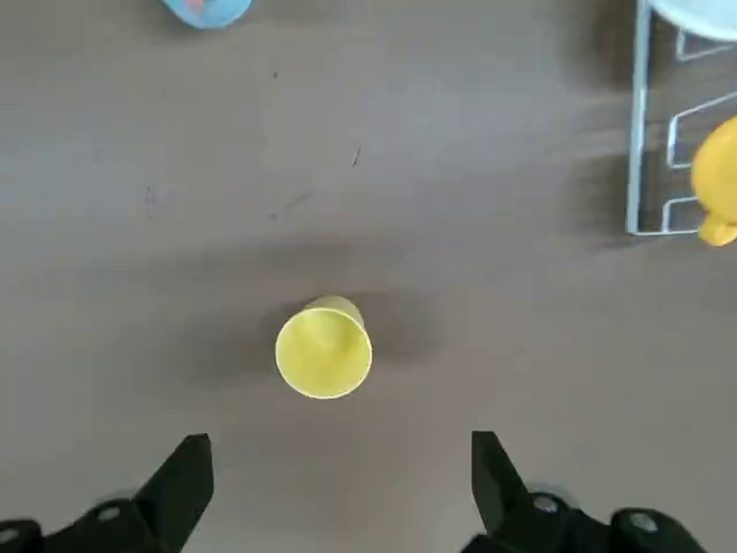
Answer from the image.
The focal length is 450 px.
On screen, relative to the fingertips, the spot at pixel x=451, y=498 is lower.
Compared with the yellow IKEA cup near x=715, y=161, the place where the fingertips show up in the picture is lower.
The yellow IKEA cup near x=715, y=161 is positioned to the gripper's right.
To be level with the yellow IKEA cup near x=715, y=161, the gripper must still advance 5.0 in.
